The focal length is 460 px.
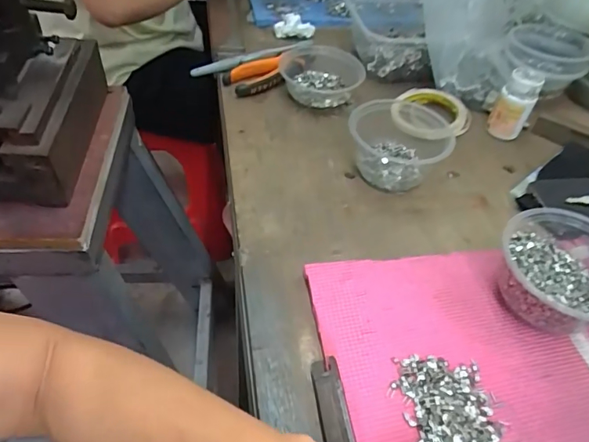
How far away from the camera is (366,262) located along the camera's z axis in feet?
1.454

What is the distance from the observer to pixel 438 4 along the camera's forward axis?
59.7 centimetres

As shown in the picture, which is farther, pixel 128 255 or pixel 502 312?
pixel 128 255

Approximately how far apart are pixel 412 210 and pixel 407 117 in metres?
0.159

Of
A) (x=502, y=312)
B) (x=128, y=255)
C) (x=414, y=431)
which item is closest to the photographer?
(x=414, y=431)

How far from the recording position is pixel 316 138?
0.581m

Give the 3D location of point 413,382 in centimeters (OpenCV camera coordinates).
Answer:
(9.4, 12.8, 36.2)

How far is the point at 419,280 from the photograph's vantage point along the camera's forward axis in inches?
16.99

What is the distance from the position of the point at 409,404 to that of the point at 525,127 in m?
0.440

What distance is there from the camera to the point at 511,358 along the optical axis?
0.388 metres

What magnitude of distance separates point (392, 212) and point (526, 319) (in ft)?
0.559

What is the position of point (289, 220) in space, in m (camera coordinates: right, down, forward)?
(-0.005, 0.000, 0.483)

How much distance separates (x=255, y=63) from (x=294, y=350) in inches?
16.54

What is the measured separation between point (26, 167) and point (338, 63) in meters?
0.411

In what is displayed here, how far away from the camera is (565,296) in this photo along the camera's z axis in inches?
14.78

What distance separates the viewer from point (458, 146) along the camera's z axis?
1.949 feet

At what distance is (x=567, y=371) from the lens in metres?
0.383

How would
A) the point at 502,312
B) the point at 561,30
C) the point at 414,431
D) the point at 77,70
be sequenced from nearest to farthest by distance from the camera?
the point at 414,431 → the point at 502,312 → the point at 77,70 → the point at 561,30

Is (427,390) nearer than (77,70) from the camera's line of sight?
Yes

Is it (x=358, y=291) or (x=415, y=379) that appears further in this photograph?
(x=358, y=291)

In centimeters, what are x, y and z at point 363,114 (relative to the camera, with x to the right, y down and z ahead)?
(8.0, -12.3, 53.5)

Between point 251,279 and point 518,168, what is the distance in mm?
365

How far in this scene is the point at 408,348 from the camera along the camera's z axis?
38.2 cm
